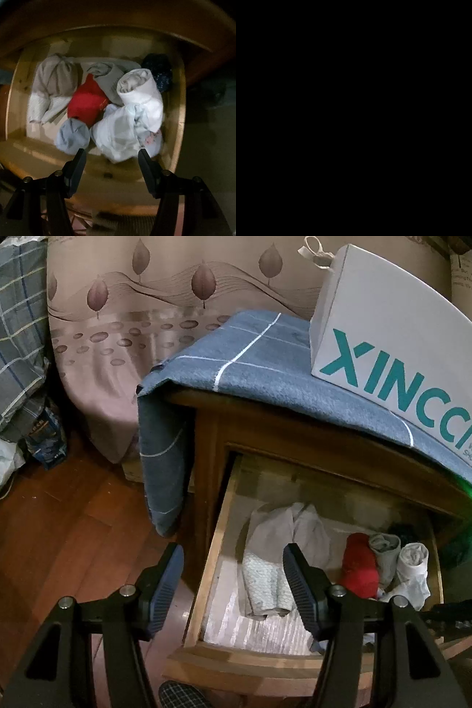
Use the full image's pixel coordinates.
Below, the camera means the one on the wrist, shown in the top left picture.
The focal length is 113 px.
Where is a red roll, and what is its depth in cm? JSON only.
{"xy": [86, 99], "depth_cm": 18.8}
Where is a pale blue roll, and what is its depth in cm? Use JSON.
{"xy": [72, 135], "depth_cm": 16.2}
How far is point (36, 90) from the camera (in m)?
0.214
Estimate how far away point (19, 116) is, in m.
0.232
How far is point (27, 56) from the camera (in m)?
0.219
